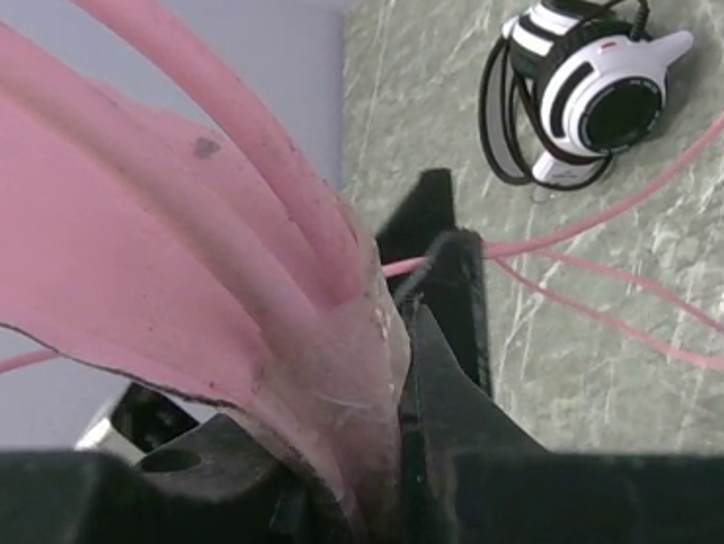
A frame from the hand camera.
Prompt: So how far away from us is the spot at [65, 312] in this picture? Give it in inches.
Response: Approx. 3.1 inches.

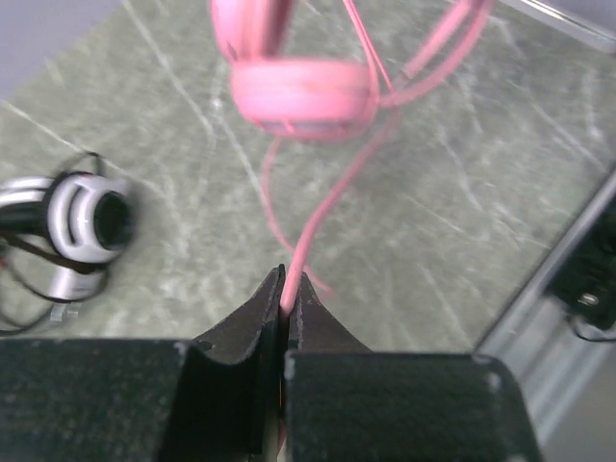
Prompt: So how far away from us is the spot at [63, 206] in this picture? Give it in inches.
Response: Approx. 14.7 inches.

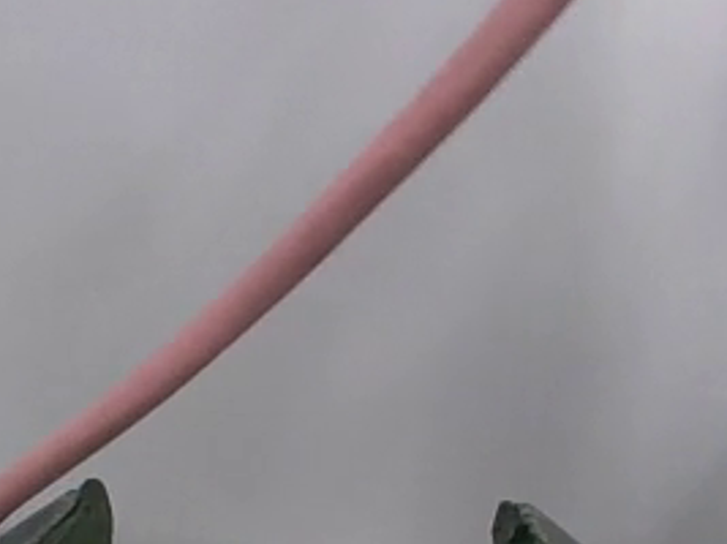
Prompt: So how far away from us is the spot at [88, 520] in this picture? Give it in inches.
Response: Approx. 5.2 inches.

